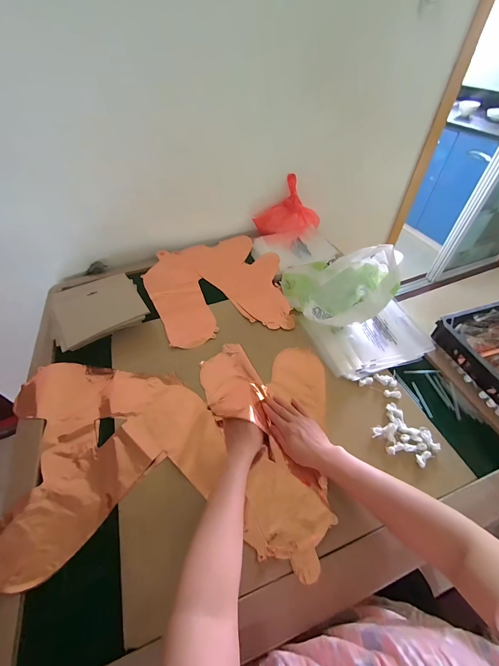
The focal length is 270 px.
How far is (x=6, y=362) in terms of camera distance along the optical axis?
1.10m

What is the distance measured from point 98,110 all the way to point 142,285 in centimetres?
45.5

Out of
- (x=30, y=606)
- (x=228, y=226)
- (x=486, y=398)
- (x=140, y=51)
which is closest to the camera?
(x=30, y=606)

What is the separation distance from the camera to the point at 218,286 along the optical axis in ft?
2.70

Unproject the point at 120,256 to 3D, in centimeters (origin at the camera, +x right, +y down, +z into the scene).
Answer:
(-41.9, -24.8, 88.8)

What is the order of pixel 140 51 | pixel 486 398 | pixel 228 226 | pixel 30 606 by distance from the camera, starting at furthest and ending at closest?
pixel 228 226 > pixel 140 51 > pixel 486 398 > pixel 30 606

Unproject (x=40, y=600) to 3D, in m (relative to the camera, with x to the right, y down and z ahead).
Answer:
(-0.307, 0.392, 0.400)

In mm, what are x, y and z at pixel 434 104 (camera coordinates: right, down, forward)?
(660, -814, 971)

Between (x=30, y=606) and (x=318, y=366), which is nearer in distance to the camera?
(x=30, y=606)

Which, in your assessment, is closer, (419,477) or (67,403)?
(419,477)

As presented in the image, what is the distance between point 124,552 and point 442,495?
527 mm

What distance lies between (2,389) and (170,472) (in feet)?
3.17

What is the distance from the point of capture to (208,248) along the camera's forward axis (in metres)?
0.95

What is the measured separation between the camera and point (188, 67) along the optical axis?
27.62 inches

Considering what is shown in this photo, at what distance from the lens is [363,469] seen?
0.42 m

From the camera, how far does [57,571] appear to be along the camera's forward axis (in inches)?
16.42

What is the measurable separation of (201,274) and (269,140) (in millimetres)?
472

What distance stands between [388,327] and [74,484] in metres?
0.74

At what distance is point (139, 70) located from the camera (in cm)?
68.4

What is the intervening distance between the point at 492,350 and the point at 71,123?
1224mm

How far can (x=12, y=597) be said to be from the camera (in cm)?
38.9

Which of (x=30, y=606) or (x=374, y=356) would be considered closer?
(x=30, y=606)

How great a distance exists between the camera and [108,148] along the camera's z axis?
0.76 meters
